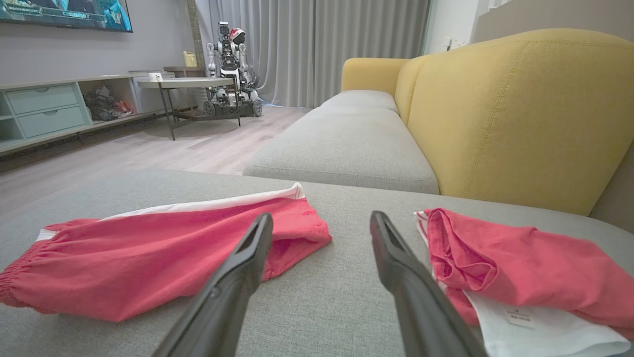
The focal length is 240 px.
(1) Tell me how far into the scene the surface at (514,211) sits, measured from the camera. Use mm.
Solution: 432
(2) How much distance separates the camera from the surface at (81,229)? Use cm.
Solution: 24.3
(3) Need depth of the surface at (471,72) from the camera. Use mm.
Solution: 590
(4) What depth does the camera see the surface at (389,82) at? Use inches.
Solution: 101.9
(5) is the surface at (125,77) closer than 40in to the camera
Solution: No.
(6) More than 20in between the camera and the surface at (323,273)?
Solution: No.
